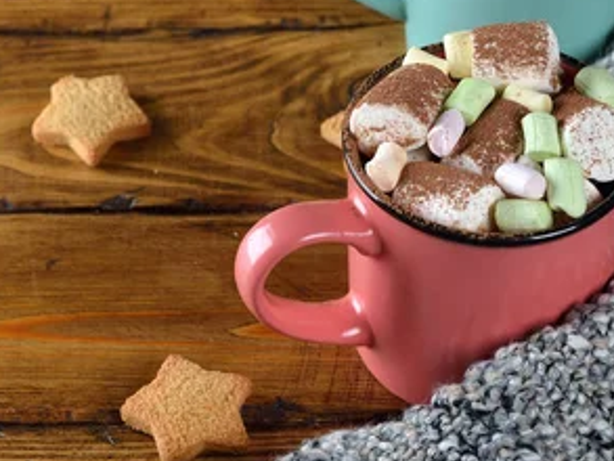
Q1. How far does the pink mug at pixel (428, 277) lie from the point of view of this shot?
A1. Around 29.9 inches

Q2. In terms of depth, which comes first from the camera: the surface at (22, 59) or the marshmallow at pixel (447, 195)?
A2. The marshmallow at pixel (447, 195)

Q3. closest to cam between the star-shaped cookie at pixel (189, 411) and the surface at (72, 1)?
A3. The star-shaped cookie at pixel (189, 411)

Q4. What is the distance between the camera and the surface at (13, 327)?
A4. Around 32.5 inches

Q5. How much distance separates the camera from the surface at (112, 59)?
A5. Around 36.4 inches

